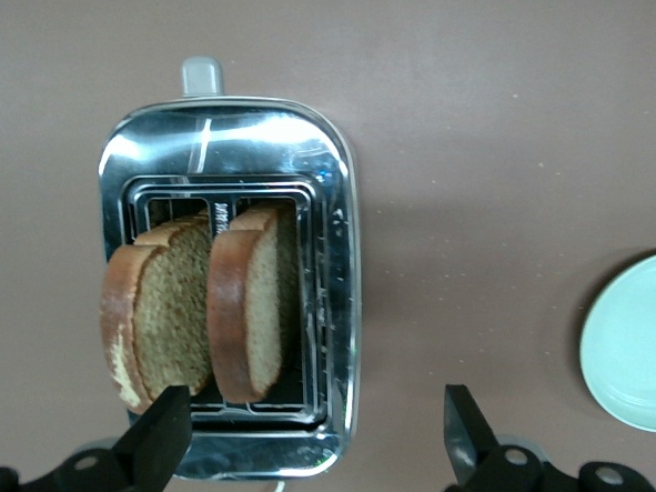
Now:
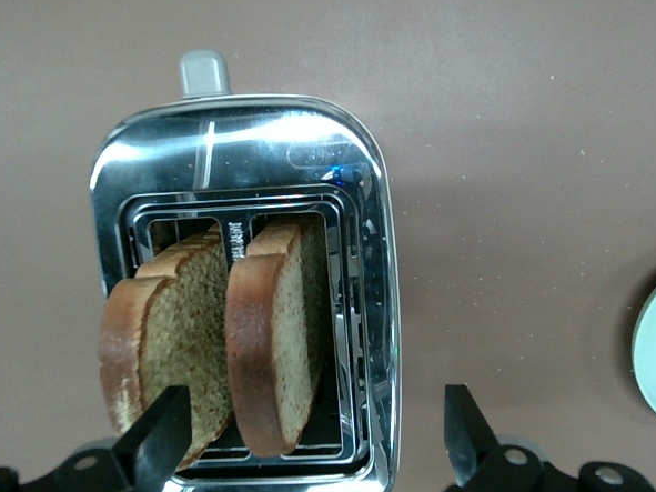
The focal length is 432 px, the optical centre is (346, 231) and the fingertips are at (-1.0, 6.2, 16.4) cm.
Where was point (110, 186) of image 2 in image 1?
[116, 167]
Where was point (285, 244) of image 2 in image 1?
[262, 223]
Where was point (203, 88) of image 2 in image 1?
[201, 89]
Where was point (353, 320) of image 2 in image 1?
[318, 294]
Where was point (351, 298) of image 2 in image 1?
[317, 274]
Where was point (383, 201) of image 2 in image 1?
[347, 192]
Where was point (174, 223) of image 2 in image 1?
[169, 204]
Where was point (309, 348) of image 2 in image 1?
[281, 318]
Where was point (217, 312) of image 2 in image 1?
[201, 283]
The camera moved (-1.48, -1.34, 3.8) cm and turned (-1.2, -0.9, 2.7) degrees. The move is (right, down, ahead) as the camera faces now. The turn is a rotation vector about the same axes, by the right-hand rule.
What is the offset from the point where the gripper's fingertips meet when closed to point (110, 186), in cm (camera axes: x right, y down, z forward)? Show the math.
Match in image 1: (116, 167)
Lens distortion: small
With the camera's turn undone = (116, 167) rotated by (1.2, 0.9, -2.7) degrees = (121, 169)
Shift in y = 169 - 186 = -17 px
Pixels from centre = 169 - 231 = -62 px
Depth = (focal length * move down - pixels from centre * move ahead) / shift = (432 * (-1.34) - (-62) * 3.8) / (-17) = (-578.88 - (-235.6)) / (-17) = -343.28 / (-17) = 20.2 cm
Right of the camera ≈ -11.2 cm
Down from the camera ≈ -2.1 cm
From the fingertips = (right, down, depth) - fingertips = (-11.2, -2.1, 20.2) - (-1.0, 6.2, 16.4) = (-10.2, -8.3, 3.8) cm
Between the fingers? no
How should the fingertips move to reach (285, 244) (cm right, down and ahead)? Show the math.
Match in image 1: (262, 223)
Lens distortion: small
With the camera's turn undone = (262, 223) rotated by (1.2, 0.9, -2.7) degrees = (268, 218)
Shift in y = 218 - 244 = -26 px
Pixels from centre = 218 - 231 = -13 px
Depth = (focal length * move down - pixels from centre * move ahead) / shift = (432 * (-1.34) - (-13) * 3.8) / (-26) = (-578.88 - (-49.4)) / (-26) = -529.48 / (-26) = 20.4 cm
Right of the camera = (x - centre x) * depth / focal length = (285 - 346) * 20.4 / 432 = -2.9 cm
Down from the camera = (y - centre y) * depth / focal length = (244 - 231) * 20.4 / 432 = 0.6 cm
From the fingertips = (right, down, depth) - fingertips = (-2.9, 0.6, 20.4) - (-1.0, 6.2, 16.4) = (-1.9, -5.6, 4.0) cm
Between the fingers? no
